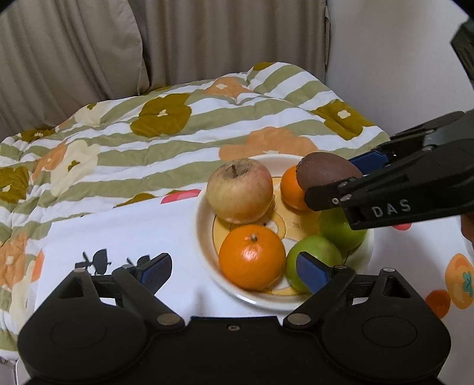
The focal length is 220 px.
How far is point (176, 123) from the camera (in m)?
0.735
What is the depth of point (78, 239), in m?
0.264
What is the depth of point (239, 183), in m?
0.216
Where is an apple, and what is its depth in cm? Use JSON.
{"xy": [239, 191], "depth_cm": 21.4}
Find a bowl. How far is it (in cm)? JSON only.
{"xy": [292, 225], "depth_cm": 25.2}
